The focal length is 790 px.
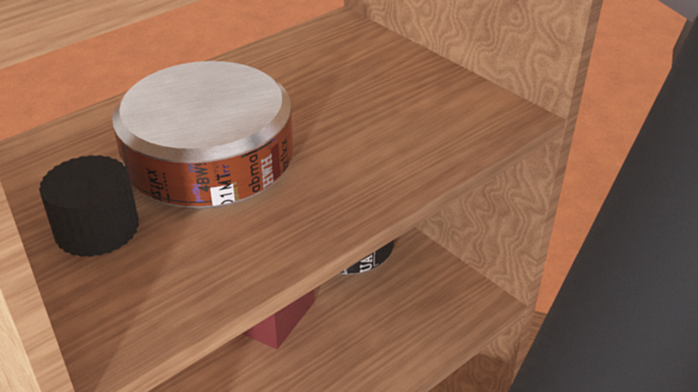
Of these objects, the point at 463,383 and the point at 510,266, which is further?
the point at 463,383

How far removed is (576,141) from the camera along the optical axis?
2.132m

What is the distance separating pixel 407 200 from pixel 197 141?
102 mm

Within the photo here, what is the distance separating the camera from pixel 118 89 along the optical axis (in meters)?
2.329

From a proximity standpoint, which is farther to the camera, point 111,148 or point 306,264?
point 111,148

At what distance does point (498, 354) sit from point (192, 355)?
316 millimetres

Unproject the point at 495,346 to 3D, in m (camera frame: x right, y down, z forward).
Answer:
(0.105, 0.109, 0.573)

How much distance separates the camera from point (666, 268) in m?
0.258

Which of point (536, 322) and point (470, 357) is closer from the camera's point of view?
point (470, 357)

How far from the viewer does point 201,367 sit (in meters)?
0.486

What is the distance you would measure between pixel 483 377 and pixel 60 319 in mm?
367

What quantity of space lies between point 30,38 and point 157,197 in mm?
170

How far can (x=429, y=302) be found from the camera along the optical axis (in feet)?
1.730

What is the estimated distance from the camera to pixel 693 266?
25.1 cm

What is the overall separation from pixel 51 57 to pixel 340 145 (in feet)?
7.522

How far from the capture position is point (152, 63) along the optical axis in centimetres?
244.8

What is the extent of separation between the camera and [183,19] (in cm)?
267.2

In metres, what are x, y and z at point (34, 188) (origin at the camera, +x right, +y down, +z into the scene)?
(-0.152, -0.004, 0.385)

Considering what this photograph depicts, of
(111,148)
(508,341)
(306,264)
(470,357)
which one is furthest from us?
(508,341)

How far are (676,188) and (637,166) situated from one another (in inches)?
0.83

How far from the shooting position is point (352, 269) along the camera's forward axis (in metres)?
0.539

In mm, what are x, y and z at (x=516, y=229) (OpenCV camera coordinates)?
(105, 21, 501)

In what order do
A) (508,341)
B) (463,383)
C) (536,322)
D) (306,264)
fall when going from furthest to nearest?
(536,322)
(463,383)
(508,341)
(306,264)
